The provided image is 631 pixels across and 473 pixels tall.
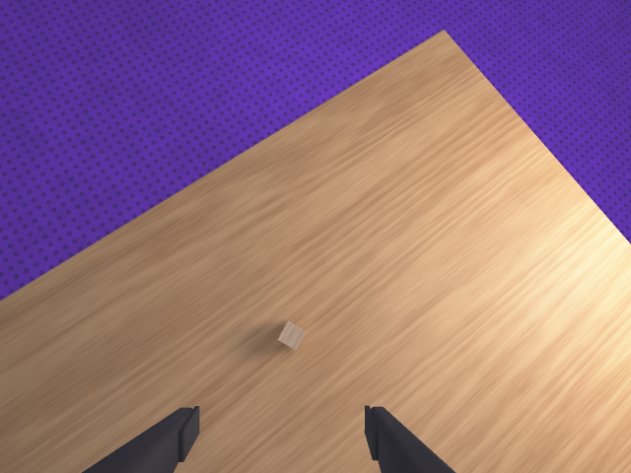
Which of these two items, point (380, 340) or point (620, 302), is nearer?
point (380, 340)

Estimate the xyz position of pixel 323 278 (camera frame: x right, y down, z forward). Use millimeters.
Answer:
(10, 52, 473)

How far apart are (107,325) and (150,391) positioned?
89 millimetres

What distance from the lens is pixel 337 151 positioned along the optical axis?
51.6cm

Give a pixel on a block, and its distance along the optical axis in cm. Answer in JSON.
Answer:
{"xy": [291, 335], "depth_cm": 42.9}

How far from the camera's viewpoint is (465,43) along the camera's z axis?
1.51 meters

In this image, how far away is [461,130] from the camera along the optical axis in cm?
54.7

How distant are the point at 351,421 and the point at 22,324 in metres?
0.39

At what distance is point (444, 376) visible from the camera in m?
0.46

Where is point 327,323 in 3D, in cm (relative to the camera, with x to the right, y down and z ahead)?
(1.5, 10.6, 46.1)

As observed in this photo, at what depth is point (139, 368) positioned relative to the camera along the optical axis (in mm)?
424

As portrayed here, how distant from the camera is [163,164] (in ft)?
4.10

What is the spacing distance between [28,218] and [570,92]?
200.7 centimetres

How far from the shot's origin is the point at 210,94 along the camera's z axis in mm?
1328

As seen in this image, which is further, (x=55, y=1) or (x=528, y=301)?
(x=55, y=1)

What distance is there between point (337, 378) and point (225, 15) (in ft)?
4.68

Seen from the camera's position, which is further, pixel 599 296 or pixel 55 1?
pixel 55 1

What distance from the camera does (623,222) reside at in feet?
4.65
